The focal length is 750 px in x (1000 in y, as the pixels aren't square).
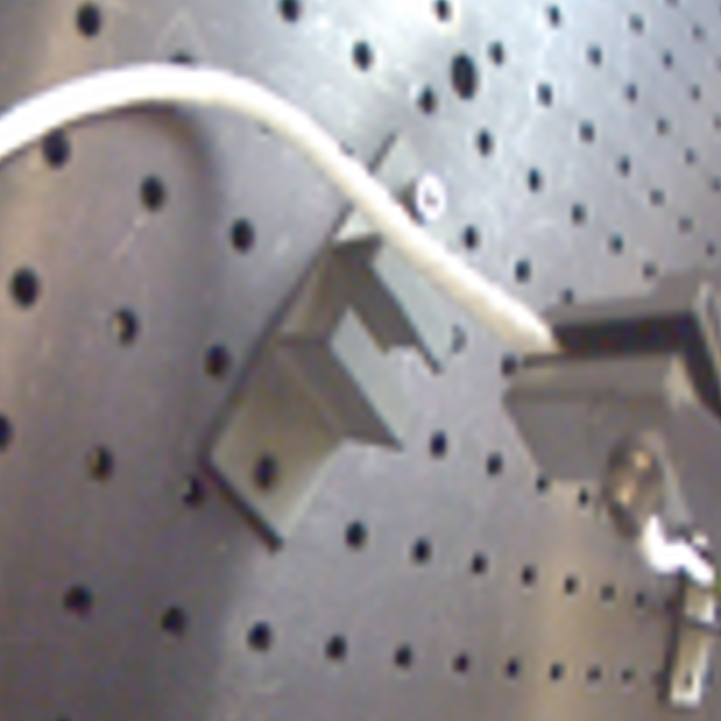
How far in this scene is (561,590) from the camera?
258 mm

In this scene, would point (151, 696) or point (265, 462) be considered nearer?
point (151, 696)

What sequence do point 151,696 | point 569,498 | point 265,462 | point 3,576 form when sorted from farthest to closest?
point 569,498
point 265,462
point 151,696
point 3,576

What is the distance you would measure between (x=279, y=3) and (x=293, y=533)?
10.6 centimetres

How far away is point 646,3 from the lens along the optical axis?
0.29 m

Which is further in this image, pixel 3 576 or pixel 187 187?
pixel 187 187

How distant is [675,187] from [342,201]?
174mm

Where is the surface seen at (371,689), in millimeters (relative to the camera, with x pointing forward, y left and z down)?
(209, -3, 72)

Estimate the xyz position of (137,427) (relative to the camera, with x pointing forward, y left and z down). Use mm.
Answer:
(169, 52, 12)

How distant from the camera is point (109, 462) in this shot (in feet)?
0.56

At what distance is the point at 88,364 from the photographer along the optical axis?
0.16 meters

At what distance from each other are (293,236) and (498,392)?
8.3 cm

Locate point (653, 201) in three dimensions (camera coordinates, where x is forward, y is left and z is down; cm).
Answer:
(29.7, -12.4, -5.2)

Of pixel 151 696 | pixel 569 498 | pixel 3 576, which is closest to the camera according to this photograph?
pixel 3 576

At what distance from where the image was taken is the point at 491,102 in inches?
9.21

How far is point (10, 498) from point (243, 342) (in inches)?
2.53

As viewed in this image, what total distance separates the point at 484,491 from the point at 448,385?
3.0cm

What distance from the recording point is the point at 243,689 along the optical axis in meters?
0.18

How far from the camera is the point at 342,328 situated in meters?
0.17

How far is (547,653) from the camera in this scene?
0.836 feet

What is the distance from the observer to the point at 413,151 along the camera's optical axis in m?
0.21

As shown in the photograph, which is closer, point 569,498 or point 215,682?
point 215,682

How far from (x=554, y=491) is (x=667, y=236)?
0.348 feet
